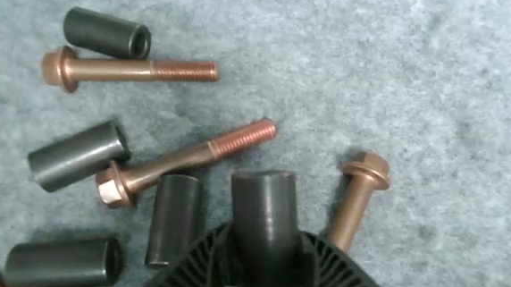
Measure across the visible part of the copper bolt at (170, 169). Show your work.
Actual span ≈ 6.2 cm
Opposite edges: (97, 190), (253, 146)
Span in pixels = √((253 − 97)² + (190 − 146)²) = 162 px
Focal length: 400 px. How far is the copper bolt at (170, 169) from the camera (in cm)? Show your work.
Distance from the camera = focal length × actual span ÷ span in pixels = 400 × 6.2 ÷ 162 = 15.3 cm
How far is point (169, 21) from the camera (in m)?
0.197
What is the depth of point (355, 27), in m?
0.201
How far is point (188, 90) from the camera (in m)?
0.182
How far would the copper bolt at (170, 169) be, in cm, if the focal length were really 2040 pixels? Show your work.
Distance from the camera = focal length × actual span ÷ span in pixels = 2040 × 6.2 ÷ 162 = 78.1 cm
